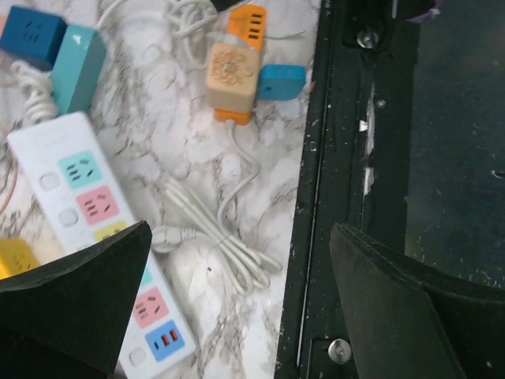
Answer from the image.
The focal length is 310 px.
Input: If the beige socket cube located at (233, 65) rolls and bumps the blue block located at (81, 57), does the blue block located at (81, 57) get pushed right or left as the camera sees it?
Output: Left
Input: If the image were flipped vertically, which would be further left, the blue block located at (81, 57) or the beige socket cube located at (233, 65)?
Output: The blue block
